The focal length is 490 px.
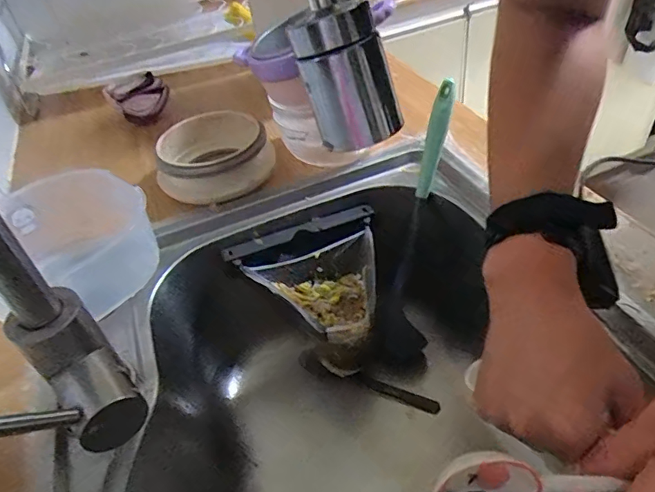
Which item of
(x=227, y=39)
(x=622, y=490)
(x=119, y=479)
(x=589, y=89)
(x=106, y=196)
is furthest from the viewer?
(x=227, y=39)

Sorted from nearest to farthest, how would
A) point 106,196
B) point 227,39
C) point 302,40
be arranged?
1. point 302,40
2. point 106,196
3. point 227,39

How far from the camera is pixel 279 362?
579mm

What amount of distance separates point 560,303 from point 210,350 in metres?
0.37

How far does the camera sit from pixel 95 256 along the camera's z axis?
1.677 feet

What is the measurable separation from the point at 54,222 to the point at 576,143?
0.47m

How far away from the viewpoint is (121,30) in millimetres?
866

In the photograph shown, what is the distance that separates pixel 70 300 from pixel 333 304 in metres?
0.26

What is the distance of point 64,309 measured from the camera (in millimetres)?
305

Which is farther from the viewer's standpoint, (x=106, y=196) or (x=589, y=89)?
(x=106, y=196)

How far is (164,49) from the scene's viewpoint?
744 millimetres

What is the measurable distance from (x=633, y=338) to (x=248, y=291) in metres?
0.37

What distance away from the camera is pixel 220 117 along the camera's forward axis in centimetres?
58.7

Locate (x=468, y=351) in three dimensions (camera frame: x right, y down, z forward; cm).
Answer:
(16.3, 12.2, 57.3)

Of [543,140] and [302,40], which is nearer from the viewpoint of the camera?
[302,40]

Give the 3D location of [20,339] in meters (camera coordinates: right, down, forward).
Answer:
(-0.180, 0.055, 0.289)

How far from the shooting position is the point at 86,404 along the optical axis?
28.9 cm

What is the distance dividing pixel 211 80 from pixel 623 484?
27.78 inches

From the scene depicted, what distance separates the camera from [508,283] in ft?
1.11

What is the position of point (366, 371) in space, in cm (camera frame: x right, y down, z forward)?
(4.4, 14.1, 55.5)

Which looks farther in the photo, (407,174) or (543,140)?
(407,174)

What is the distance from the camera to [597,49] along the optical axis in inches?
14.75

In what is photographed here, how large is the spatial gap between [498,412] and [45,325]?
0.28m
